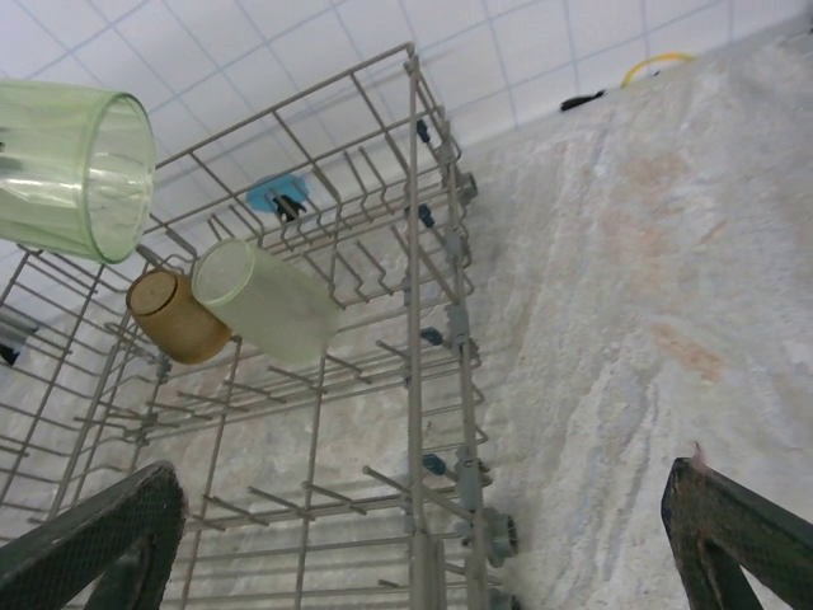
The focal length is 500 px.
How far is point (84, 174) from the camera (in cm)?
20.5
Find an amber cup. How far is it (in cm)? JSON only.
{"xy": [178, 317], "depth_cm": 43.5}
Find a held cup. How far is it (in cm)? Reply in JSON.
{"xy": [70, 164], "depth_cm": 20.4}
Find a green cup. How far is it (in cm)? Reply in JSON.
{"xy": [267, 301], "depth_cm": 39.0}
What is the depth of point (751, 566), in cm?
7.0
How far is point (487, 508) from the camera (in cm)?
32.4
